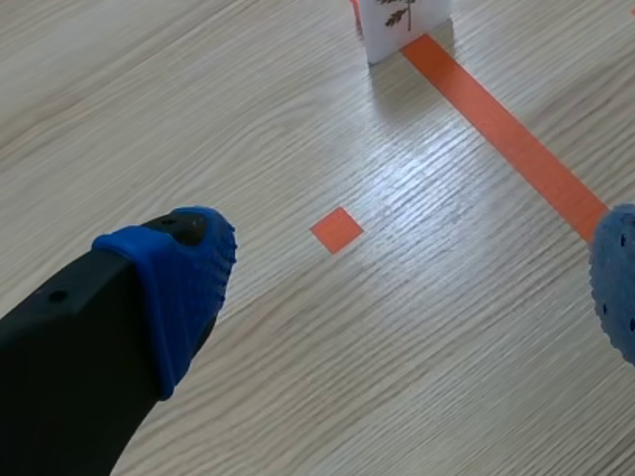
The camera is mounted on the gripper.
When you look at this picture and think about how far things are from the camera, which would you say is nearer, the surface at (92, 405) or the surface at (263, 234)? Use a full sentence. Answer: From the camera's viewpoint, the closer of the surface at (92, 405) and the surface at (263, 234) is the surface at (92, 405).
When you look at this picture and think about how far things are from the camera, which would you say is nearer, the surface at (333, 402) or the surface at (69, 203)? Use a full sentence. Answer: From the camera's viewpoint, the closer of the surface at (333, 402) and the surface at (69, 203) is the surface at (333, 402).
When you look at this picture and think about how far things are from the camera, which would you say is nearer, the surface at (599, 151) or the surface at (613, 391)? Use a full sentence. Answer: From the camera's viewpoint, the closer of the surface at (599, 151) and the surface at (613, 391) is the surface at (613, 391).
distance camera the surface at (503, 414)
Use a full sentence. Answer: Relative to the camera, the surface at (503, 414) sits at a depth of 26 centimeters.
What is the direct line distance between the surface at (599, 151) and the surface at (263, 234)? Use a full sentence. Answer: Measured point to point, the surface at (599, 151) and the surface at (263, 234) are 17 centimeters apart.
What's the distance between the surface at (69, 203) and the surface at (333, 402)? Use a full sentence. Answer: The Euclidean distance from the surface at (69, 203) to the surface at (333, 402) measures 19 centimeters.
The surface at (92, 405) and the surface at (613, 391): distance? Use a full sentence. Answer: The estimated distance from the surface at (613, 391) to the surface at (92, 405) is 23 centimeters.
